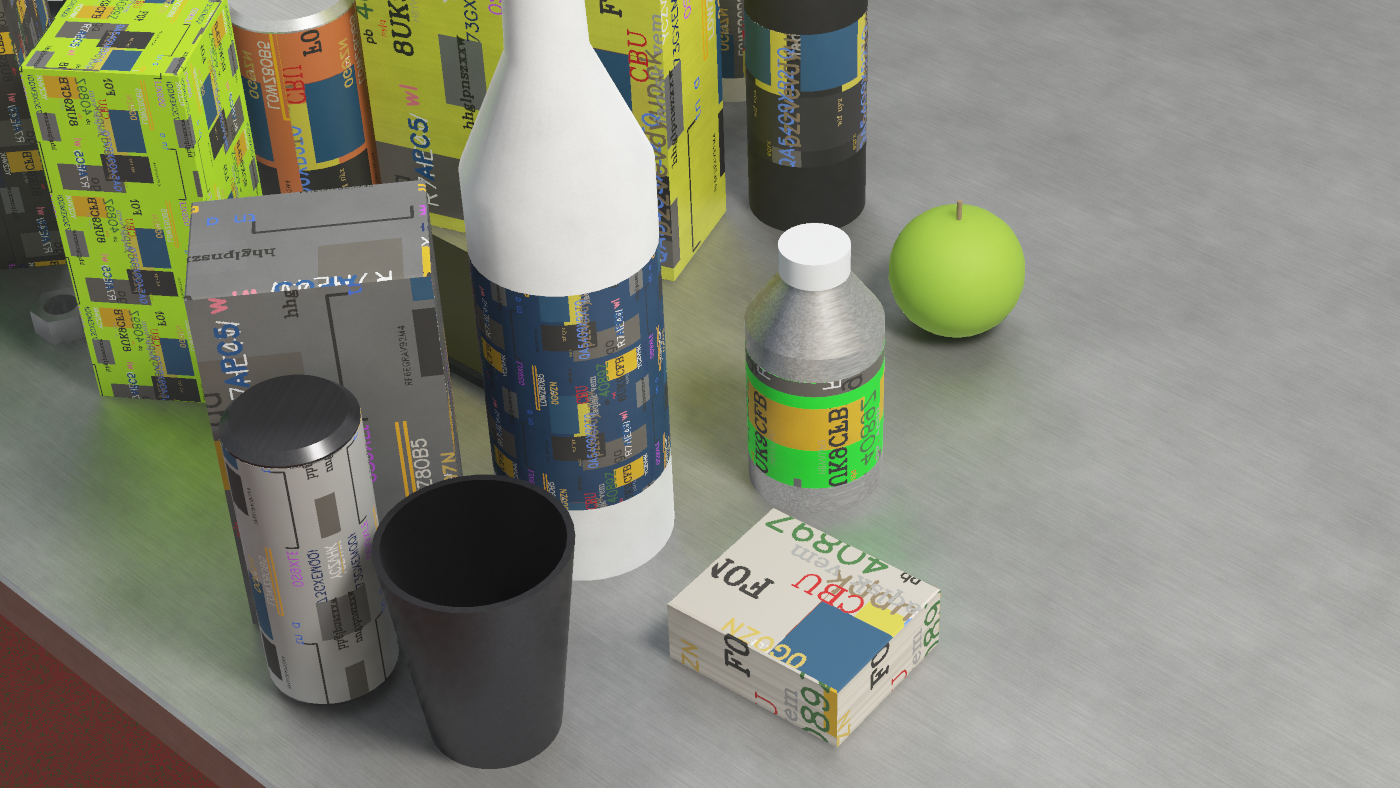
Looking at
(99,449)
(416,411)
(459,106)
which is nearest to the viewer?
(416,411)

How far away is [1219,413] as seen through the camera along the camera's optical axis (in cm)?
107.2

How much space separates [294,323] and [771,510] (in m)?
0.218

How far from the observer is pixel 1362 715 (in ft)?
3.040

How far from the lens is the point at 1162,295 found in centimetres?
114.2

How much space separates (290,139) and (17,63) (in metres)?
0.134

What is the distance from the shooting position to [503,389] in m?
0.949

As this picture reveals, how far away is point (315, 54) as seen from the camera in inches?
45.05

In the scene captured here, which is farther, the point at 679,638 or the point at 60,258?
the point at 60,258

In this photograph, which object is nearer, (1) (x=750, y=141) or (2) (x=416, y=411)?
(2) (x=416, y=411)

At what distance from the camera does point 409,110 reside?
3.828 ft

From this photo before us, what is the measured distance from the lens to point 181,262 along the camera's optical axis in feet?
3.446

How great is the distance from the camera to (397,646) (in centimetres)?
96.1

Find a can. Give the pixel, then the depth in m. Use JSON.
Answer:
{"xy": [309, 537], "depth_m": 0.888}

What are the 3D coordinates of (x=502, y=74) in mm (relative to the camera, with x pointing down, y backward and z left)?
(-119, -879, 73)

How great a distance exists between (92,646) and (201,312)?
0.179 m

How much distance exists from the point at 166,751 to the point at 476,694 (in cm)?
121.7

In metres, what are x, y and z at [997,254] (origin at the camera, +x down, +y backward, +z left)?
(-0.064, -1.087, -0.137)

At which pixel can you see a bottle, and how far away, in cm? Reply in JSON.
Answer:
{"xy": [815, 377], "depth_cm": 98.1}
